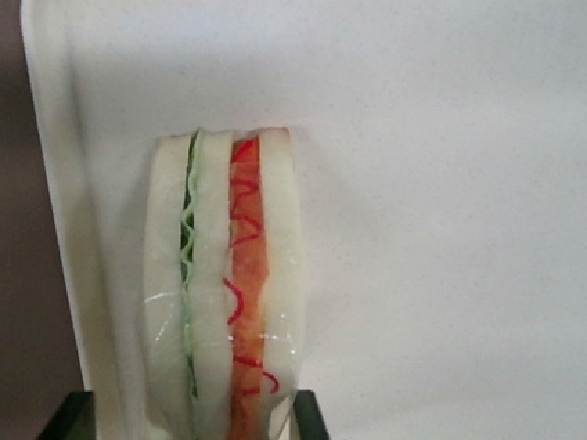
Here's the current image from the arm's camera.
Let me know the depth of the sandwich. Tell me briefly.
Somewhere near 15cm.
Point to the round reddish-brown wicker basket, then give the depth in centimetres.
I can't find the round reddish-brown wicker basket in this picture.
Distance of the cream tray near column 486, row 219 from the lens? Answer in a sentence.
I'd estimate 22cm.
